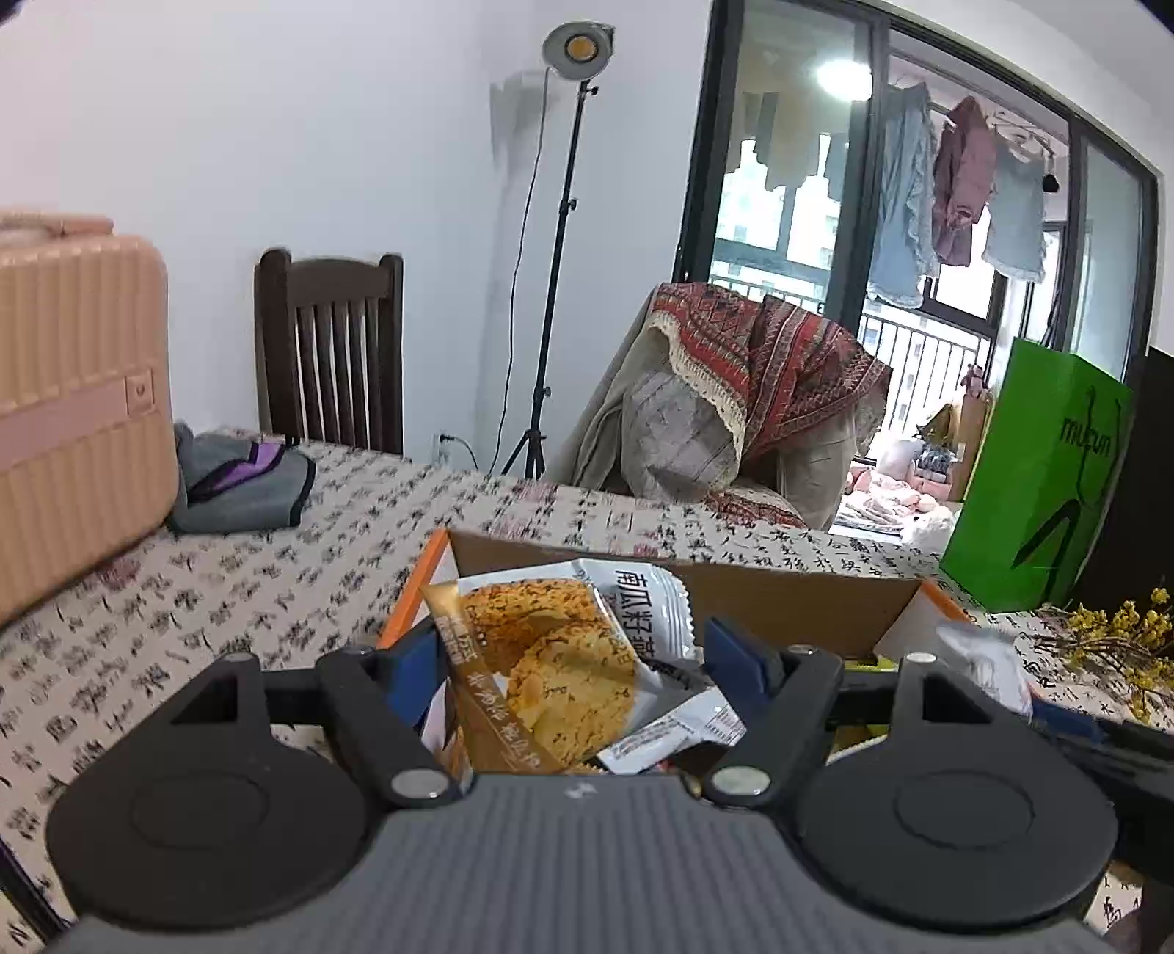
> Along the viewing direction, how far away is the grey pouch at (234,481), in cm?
42.3
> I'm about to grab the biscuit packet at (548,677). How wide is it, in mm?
45
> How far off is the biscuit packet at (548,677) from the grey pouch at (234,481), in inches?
16.9
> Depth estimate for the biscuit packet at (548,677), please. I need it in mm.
126
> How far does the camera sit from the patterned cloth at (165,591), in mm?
292
